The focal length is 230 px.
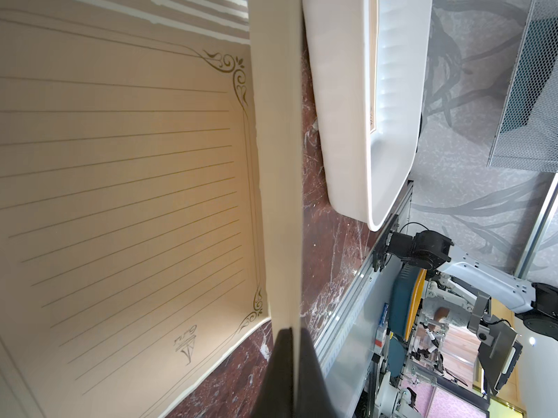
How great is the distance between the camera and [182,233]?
0.173 meters

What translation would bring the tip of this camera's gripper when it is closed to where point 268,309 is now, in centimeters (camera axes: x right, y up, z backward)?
(-1.8, -5.6, -17.1)

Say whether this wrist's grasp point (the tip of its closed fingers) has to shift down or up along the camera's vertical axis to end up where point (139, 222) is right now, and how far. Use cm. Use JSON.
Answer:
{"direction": "up", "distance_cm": 4.2}

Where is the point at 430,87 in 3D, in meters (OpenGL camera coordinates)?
(0.474, 0.356, -0.701)

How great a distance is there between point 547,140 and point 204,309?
34.18 inches

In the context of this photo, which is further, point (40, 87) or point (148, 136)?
point (148, 136)

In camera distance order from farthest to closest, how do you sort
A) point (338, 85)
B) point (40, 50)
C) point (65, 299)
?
point (338, 85) → point (65, 299) → point (40, 50)

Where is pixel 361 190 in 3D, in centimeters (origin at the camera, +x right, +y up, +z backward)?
(9.7, 2.0, -26.9)

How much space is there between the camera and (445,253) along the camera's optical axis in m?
0.555

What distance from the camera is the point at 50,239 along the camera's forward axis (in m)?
0.120

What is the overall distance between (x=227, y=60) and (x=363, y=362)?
33.75 inches

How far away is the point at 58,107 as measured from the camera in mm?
113

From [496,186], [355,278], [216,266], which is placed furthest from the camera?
[496,186]

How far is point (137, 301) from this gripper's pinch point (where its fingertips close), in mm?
116

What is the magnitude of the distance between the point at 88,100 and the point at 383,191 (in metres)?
0.365

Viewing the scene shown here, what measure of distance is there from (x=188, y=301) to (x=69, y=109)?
13.6 cm

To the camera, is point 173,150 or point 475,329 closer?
point 173,150

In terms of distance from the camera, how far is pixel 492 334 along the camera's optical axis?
0.816 metres

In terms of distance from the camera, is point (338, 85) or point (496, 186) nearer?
point (338, 85)

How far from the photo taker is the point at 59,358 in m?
0.132

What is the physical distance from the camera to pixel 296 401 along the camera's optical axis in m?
0.064

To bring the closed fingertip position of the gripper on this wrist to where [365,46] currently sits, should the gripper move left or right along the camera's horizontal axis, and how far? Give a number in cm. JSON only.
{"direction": "right", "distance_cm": 6.5}

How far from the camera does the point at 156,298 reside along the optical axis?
0.548ft

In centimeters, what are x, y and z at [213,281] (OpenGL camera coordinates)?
(-5.5, -5.8, -20.4)

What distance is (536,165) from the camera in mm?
586

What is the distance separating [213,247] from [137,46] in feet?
0.432

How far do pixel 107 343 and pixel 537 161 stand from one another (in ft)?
3.047
